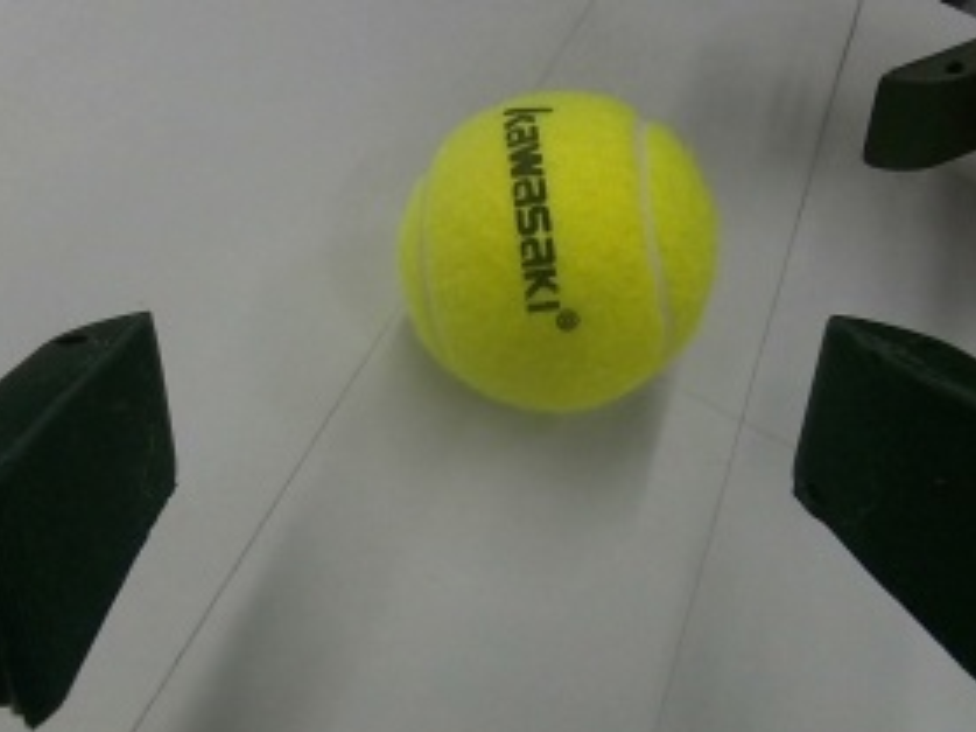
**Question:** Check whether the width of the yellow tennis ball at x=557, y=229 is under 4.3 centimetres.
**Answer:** no

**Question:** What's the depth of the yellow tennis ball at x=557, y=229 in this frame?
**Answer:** ~13.4 centimetres

